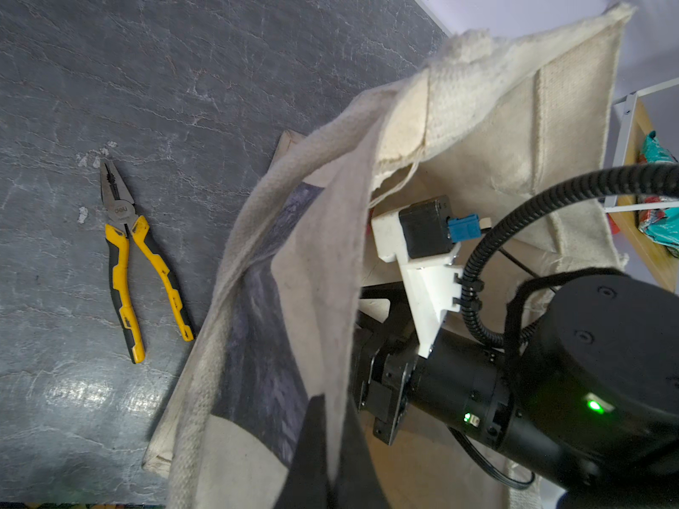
Seen from the camera, which is farther off, point [553, 56] or point [109, 449]?
Answer: Point [109, 449]
In this image, which is closer: point [185, 267] or point [352, 437]?
Answer: Point [352, 437]
Quick one: depth of point [41, 306]?
Answer: Approx. 23.2 cm
